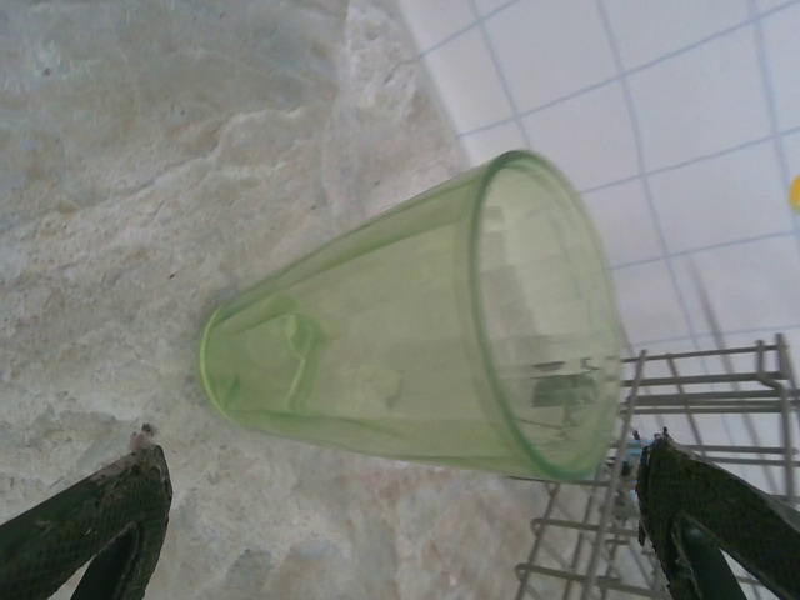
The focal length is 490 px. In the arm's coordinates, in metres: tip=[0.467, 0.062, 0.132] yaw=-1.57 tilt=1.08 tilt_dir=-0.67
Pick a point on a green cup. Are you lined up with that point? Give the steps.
Green cup: at (413, 330)
Spot straight below the gripper: (142, 459)
Error right in the image ≈ 0.002 m
Error up in the image ≈ 0.028 m
Image right, in the arm's axes = (cos(yaw), sin(yaw)) = (cos(-1.57), sin(-1.57)) = (0.001, -1.000)
Image up, in the arm's axes = (-sin(yaw), cos(yaw)) = (1.000, 0.001)
Move = error right × image right + error up × image up = 0.002 × (0.001, -1.000) + 0.028 × (1.000, 0.001) = (0.028, -0.002) m
Target = tip + move = (0.467, 0.062) + (0.028, -0.002) = (0.495, 0.060) m
Distance to move = √(0.028² + (-0.002)²) = 0.028 m
Lined up (within 0.02 m)? 0.028 ≥ 0.02, so no
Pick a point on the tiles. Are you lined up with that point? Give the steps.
Tiles: at (700, 149)
Spot straight below the gripper: (142, 459)
Error right in the image ≈ 0.274 m
Error up in the image ≈ 0.197 m
Image right, in the arm's axes = (cos(yaw), sin(yaw)) = (cos(-1.57), sin(-1.57)) = (0.001, -1.000)
Image up, in the arm's axes = (-sin(yaw), cos(yaw)) = (1.000, 0.001)
Move = error right × image right + error up × image up = 0.274 × (0.001, -1.000) + 0.197 × (1.000, 0.001) = (0.197, -0.274) m
Target = tip + move = (0.467, 0.062) + (0.197, -0.274) = (0.664, -0.212) m
Distance to move = √(0.197² + (-0.274)²) = 0.337 m
Lined up (within 0.02 m)? 0.337 ≥ 0.02, so no
